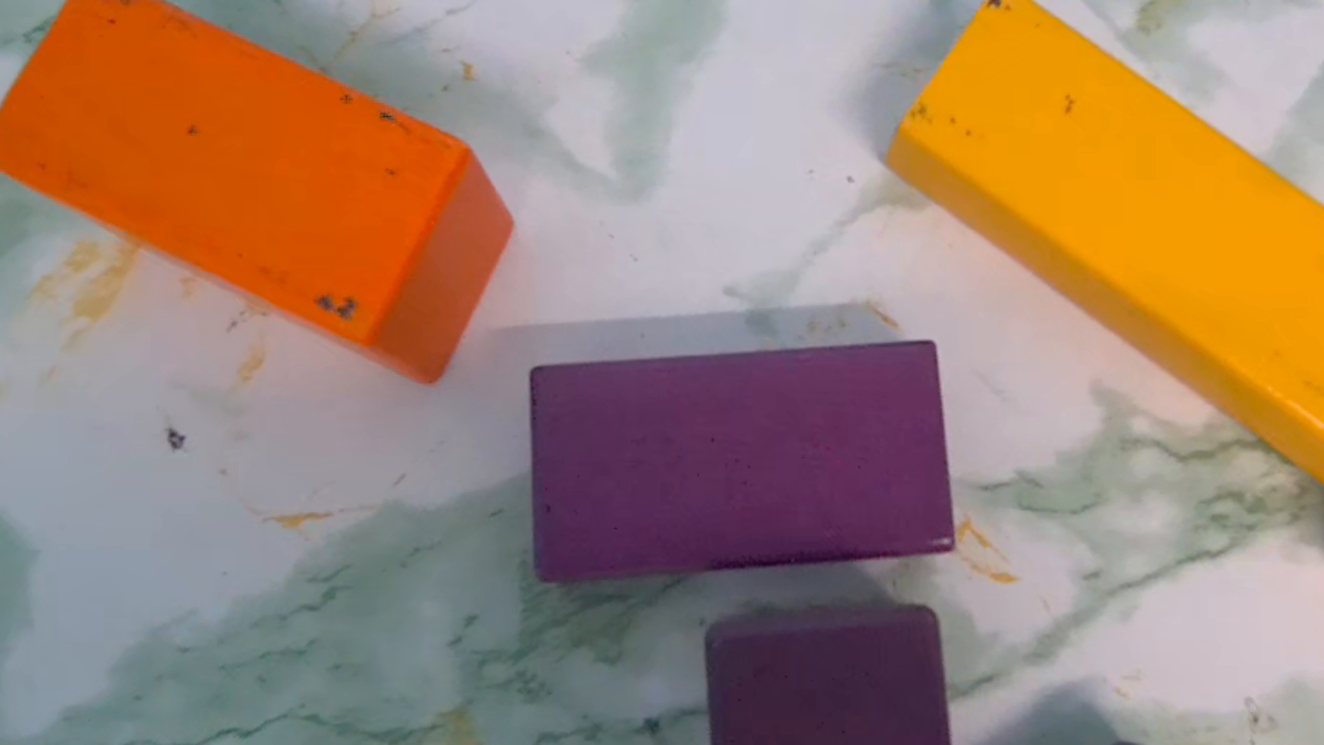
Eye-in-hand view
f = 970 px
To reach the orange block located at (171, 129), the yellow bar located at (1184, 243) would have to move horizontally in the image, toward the left.
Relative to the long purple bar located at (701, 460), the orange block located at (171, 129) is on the left in the image.
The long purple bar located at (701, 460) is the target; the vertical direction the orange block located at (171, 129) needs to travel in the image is down.
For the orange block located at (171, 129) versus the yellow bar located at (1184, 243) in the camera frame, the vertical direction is up.
